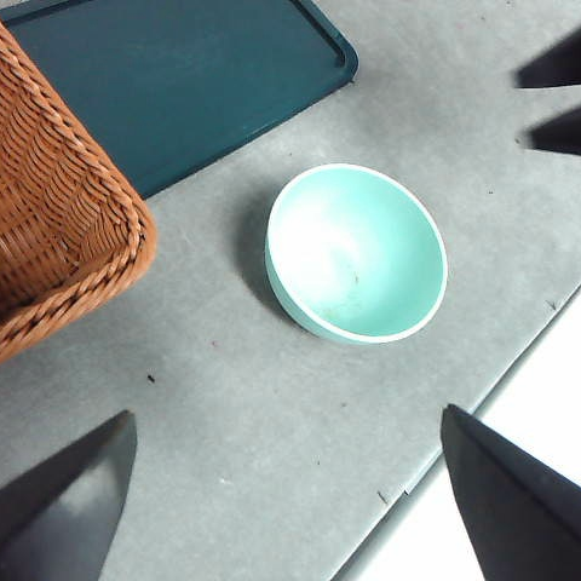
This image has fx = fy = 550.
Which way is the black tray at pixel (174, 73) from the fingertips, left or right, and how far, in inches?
3.4 left
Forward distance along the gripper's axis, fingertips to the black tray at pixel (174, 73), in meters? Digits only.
0.328
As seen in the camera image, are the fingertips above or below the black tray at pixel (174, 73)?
below
